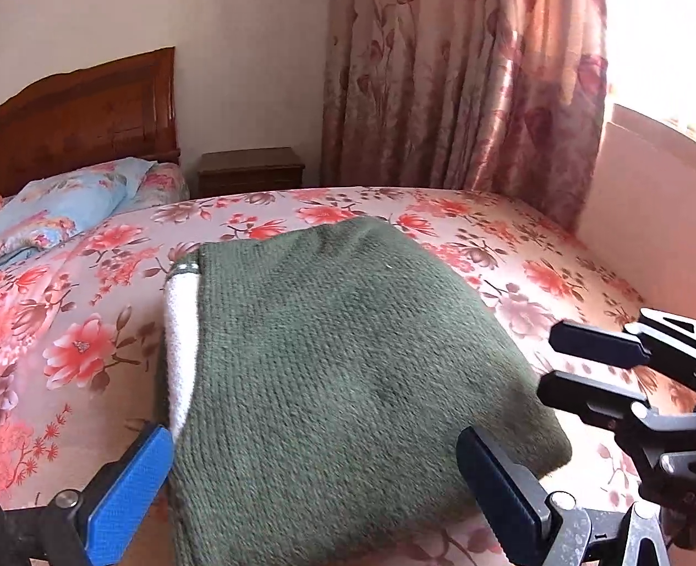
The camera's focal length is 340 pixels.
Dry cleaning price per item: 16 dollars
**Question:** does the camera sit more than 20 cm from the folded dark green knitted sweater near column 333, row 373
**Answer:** no

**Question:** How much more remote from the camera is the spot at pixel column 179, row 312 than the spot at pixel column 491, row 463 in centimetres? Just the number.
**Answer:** 8.7

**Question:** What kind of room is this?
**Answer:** A bedroom

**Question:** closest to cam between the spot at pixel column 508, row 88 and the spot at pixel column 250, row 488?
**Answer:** spot at pixel column 250, row 488

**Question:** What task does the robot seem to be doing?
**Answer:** It seems to be folding or handling a knitted garment.

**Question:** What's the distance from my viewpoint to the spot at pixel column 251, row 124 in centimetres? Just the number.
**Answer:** 157.1

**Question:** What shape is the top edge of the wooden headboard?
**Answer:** Curved, like an arch

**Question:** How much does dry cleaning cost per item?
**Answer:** 16 dollars

